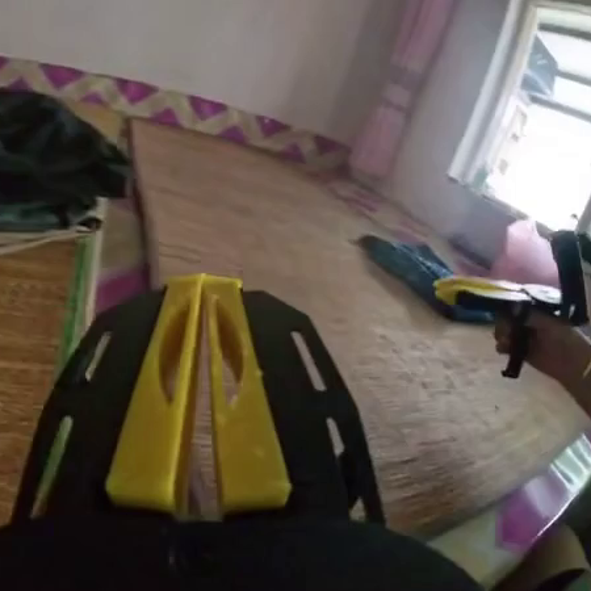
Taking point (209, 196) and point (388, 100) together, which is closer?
point (209, 196)

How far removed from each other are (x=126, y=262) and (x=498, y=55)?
2626mm

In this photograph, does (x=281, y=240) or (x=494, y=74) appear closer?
(x=281, y=240)

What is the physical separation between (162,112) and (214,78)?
0.440m

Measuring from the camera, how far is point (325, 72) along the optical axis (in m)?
2.540

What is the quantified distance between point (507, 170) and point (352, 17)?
157.2cm

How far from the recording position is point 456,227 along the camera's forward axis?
2279 millimetres

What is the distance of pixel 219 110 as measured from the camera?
7.813 feet

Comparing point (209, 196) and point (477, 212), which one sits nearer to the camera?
point (209, 196)

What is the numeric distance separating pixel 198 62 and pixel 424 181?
173.6 cm

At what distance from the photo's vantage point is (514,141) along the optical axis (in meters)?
2.141

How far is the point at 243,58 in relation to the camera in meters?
2.248

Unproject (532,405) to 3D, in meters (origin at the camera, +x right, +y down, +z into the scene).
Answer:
(0.576, 0.258, 0.789)

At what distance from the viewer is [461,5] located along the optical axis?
2.080 m

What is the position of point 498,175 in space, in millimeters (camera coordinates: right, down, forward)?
(1372, -752, 2233)

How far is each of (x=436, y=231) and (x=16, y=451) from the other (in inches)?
95.19

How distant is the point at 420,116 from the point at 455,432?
2.464 metres

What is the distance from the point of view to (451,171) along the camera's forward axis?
2.307 m

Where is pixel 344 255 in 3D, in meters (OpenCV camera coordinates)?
(0.151, -0.119, 1.128)

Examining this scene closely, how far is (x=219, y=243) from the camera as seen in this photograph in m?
0.831

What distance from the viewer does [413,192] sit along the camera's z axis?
252.0 centimetres

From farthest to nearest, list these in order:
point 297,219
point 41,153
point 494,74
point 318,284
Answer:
point 494,74
point 297,219
point 318,284
point 41,153

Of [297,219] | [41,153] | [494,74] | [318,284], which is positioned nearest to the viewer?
[41,153]
